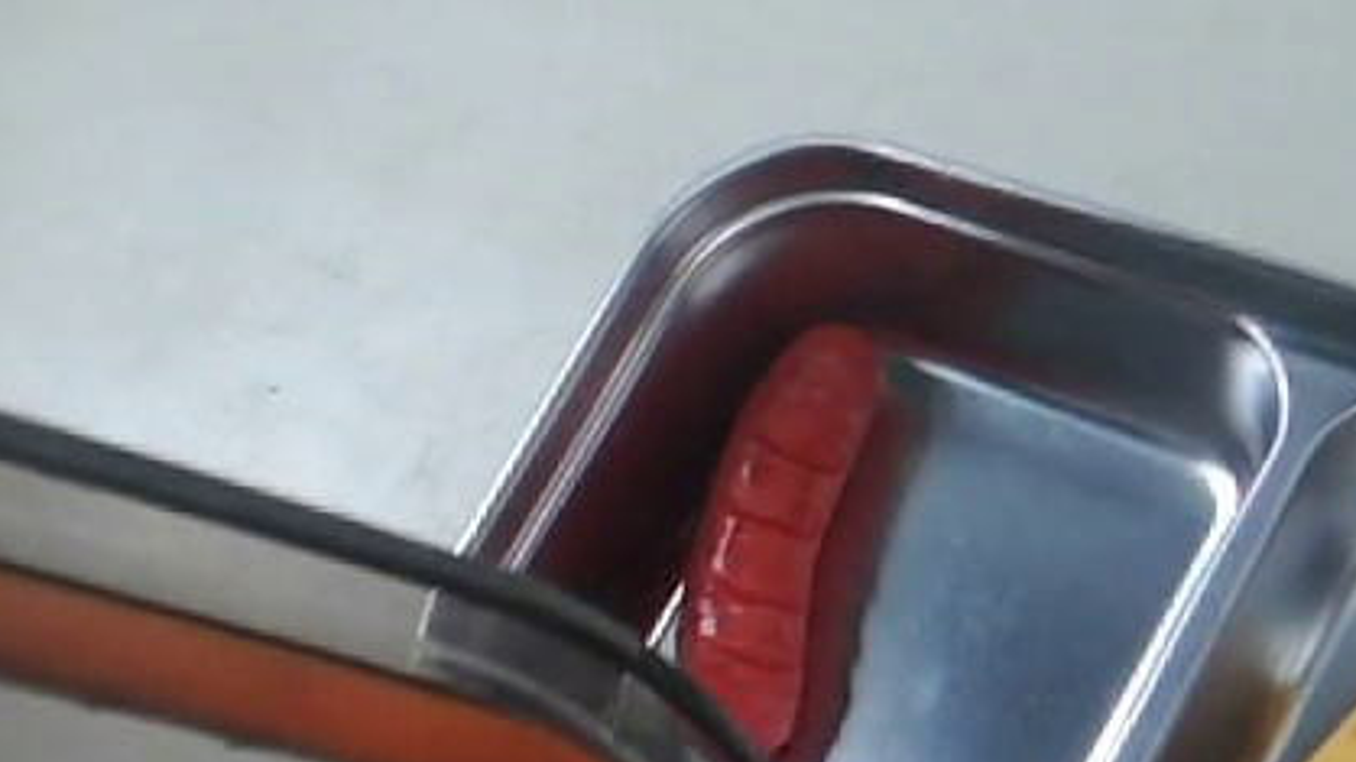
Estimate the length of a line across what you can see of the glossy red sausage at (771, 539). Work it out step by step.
Real size ≈ 2.7 cm
Edge pixels: (701, 528), (825, 549)
Size in the image = √((825 − 701)² + (549 − 528)²) = 126 px
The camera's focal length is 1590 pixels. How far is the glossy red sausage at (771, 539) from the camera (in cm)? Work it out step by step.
Depth = focal length × real size / size in the image = 1590 × 2.7 / 126 = 34.1 cm
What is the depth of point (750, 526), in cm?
33.0
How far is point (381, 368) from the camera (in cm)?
41.1
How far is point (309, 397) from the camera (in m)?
0.416
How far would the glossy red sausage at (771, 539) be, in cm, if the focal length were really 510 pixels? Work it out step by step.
Depth = focal length × real size / size in the image = 510 × 2.7 / 126 = 10.9 cm
